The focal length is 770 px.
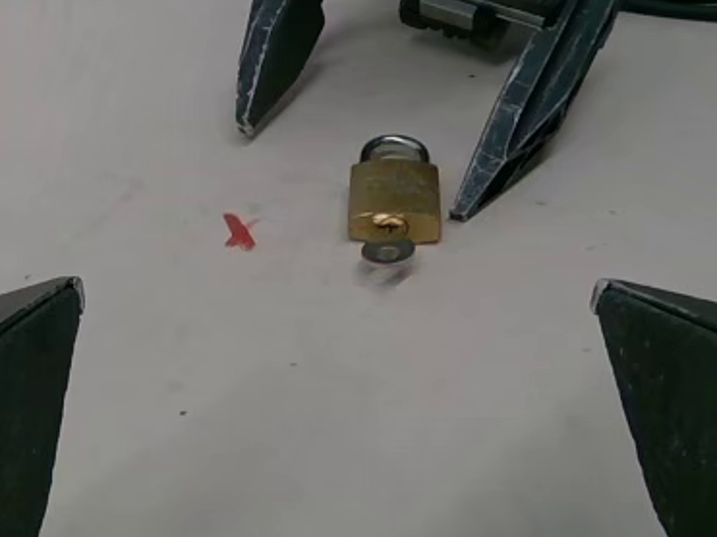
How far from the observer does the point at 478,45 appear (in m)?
0.26

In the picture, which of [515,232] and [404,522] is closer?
[404,522]

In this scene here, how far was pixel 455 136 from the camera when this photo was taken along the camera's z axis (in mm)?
227

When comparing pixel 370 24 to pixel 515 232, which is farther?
pixel 370 24

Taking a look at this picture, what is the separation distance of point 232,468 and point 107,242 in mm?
76

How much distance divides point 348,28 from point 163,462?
0.18 m

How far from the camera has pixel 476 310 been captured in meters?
0.18

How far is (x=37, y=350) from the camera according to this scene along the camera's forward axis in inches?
3.21

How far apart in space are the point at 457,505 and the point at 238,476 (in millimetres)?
41

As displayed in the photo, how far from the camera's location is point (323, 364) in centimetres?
16.6

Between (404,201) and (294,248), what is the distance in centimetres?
3.0

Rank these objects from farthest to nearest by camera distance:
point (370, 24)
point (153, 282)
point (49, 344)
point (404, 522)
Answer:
point (370, 24) > point (153, 282) > point (404, 522) > point (49, 344)

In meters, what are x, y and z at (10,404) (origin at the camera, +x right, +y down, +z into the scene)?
(-0.035, 0.014, 0.073)

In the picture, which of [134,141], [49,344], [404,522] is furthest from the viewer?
[134,141]

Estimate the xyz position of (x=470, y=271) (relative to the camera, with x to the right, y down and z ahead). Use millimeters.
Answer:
(27, 1, 188)

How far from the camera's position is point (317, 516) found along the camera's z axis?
0.14 m

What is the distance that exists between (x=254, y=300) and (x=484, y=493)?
69 mm

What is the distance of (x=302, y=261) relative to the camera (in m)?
0.19

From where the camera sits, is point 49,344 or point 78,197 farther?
point 78,197

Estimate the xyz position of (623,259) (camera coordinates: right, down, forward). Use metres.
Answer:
(0.063, -0.002, 0.190)

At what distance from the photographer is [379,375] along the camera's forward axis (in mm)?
165

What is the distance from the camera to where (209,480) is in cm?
14.3

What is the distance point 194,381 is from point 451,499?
0.191 ft
